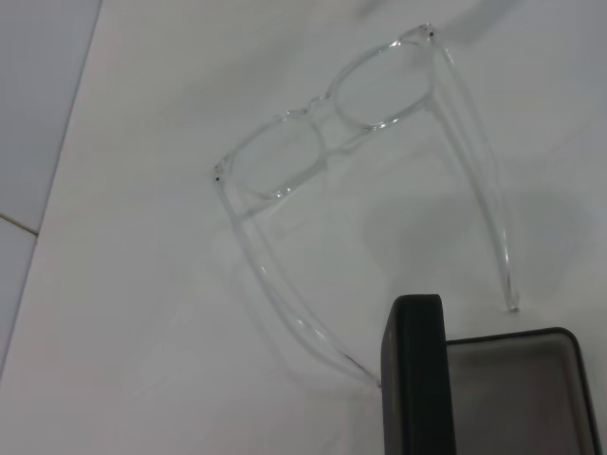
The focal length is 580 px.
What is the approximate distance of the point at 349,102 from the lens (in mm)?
367

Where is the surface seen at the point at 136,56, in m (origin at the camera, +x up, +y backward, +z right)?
(0.153, -0.514, -0.142)

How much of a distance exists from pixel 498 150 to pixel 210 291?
18.5 cm

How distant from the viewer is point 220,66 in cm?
44.8

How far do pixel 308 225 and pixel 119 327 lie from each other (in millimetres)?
144

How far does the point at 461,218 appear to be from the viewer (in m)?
0.295

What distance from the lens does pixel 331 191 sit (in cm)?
34.2

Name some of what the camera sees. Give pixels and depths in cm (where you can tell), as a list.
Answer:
- case (517, 392): 24.8 cm
- glasses (318, 118)

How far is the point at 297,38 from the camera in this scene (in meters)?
0.418

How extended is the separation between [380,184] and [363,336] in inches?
3.47

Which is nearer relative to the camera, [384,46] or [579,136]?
[579,136]

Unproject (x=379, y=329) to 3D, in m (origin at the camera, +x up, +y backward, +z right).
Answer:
(-0.050, -0.290, 0.042)

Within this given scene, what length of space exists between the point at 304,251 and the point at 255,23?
213mm

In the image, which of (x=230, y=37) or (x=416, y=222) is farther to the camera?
(x=230, y=37)

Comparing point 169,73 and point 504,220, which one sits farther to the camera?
point 169,73

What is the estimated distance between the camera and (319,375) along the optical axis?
29.5 centimetres

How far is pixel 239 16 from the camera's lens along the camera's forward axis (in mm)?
465

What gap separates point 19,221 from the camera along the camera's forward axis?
1.478 ft
